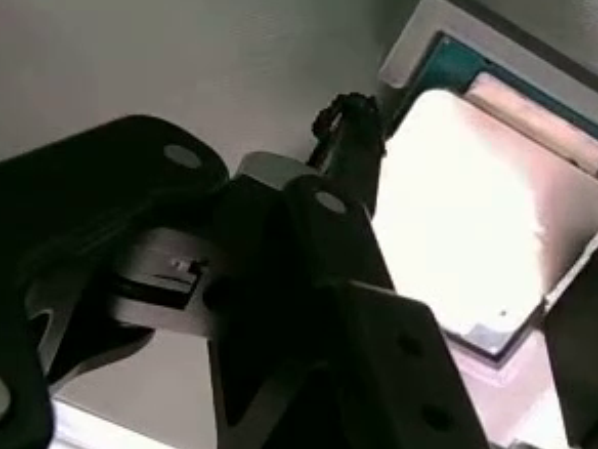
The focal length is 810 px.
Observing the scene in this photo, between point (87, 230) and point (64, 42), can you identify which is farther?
point (64, 42)

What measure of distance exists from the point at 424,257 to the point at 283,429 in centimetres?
6.6

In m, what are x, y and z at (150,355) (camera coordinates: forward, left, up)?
(0.199, 0.035, -0.031)

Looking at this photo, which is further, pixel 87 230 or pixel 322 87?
pixel 322 87

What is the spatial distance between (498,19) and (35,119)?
0.09 metres

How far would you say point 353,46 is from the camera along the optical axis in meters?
0.15

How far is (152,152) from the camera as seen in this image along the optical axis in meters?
0.11

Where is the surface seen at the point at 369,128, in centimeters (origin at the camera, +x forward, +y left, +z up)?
(14.2, -1.3, 1.7)

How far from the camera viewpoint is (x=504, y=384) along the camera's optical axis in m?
0.19

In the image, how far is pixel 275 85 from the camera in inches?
6.30

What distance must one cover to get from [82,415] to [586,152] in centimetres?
15.0

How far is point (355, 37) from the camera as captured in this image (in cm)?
15.3

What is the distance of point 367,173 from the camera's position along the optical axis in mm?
135

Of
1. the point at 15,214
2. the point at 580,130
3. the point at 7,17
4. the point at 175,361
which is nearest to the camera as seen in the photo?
the point at 15,214

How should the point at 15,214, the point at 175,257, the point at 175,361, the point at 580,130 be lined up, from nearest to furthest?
the point at 15,214
the point at 175,257
the point at 580,130
the point at 175,361

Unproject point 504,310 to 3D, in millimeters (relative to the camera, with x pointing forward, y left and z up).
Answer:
(158, -41, -17)

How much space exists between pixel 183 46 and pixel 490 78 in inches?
2.32

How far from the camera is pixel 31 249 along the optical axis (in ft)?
0.29

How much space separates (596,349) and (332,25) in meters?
0.08

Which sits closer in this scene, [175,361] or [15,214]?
[15,214]

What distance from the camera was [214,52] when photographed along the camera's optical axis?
15.9 centimetres

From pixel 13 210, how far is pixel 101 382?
122mm

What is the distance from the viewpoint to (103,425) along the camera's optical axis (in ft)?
0.73
